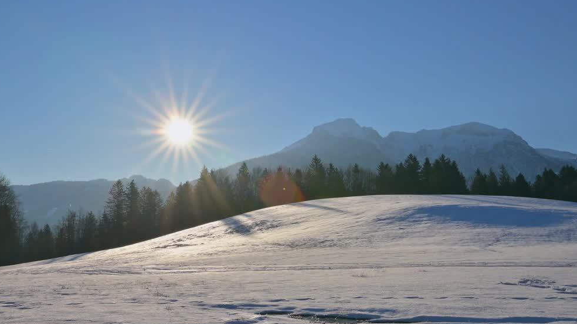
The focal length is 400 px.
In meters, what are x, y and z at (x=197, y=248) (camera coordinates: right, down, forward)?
(-7.99, 7.67, 34.25)

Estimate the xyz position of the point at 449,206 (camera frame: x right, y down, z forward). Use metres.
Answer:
(16.26, 4.62, 42.08)

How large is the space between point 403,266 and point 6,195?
78411 millimetres

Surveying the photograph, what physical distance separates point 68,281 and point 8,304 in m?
6.64

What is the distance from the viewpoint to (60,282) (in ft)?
54.7

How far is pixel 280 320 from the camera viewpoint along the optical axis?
8924 mm

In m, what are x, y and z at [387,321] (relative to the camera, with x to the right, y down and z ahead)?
(2.14, 3.50, 8.79)

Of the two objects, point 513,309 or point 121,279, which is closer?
point 513,309

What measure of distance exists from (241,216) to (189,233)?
9453mm

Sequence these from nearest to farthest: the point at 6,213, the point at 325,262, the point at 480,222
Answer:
the point at 325,262, the point at 480,222, the point at 6,213

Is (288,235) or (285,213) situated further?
(285,213)

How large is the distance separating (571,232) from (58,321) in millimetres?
35209

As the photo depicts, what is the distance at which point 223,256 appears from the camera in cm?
2849

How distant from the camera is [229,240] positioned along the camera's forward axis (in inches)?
1484

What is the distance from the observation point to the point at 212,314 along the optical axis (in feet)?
30.8

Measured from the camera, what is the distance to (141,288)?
14.2 metres

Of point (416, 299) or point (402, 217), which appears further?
point (402, 217)

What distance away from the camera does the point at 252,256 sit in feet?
89.4

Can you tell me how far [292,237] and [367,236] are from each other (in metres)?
6.56

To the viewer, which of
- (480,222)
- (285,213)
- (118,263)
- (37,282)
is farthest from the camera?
(285,213)

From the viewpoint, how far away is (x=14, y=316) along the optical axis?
8845 millimetres

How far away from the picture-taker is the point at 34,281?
17256mm

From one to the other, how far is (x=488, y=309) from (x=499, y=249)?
18053mm
